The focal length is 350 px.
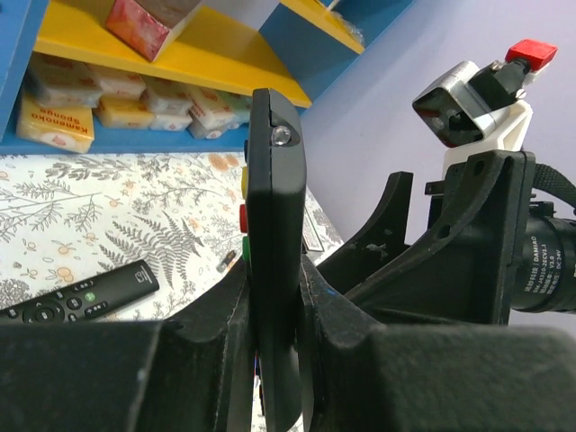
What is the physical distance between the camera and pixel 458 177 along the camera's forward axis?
187mm

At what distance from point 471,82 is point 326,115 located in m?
0.632

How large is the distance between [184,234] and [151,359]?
0.444m

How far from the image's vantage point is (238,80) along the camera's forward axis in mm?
500

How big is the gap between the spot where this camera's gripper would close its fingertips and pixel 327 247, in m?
0.558

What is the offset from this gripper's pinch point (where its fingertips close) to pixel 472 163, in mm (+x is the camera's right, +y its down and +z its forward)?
(90, -44, 11)

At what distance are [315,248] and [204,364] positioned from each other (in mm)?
547

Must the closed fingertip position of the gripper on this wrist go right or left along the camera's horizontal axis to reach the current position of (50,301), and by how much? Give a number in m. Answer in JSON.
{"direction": "left", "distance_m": 0.193}

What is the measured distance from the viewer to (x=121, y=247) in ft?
1.270

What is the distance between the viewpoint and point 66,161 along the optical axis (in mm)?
401

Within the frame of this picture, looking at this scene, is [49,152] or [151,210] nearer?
[49,152]

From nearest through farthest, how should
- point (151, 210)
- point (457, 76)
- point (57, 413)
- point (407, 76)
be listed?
point (57, 413)
point (457, 76)
point (151, 210)
point (407, 76)

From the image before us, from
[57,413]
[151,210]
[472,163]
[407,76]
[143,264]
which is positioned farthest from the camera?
[407,76]

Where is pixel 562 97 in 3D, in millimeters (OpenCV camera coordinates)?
(458, -198, 568)

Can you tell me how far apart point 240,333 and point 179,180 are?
472mm

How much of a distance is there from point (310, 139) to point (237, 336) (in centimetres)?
79.2

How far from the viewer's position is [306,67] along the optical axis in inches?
26.61

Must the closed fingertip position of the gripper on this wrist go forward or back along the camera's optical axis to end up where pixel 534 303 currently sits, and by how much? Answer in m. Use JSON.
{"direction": "forward", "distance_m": 0.038}

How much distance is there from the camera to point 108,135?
45.4cm

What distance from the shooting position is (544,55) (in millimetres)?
180

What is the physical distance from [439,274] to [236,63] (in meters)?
0.476

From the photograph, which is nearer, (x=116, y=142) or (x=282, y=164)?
(x=282, y=164)

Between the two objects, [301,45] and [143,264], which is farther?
[301,45]

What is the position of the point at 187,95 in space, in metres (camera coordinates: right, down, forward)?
(-0.140, -0.185, 0.528)

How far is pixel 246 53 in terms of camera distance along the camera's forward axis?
59.2cm

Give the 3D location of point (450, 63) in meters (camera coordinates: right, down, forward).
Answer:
(0.315, -0.290, 0.650)

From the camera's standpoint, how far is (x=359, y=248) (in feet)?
0.767
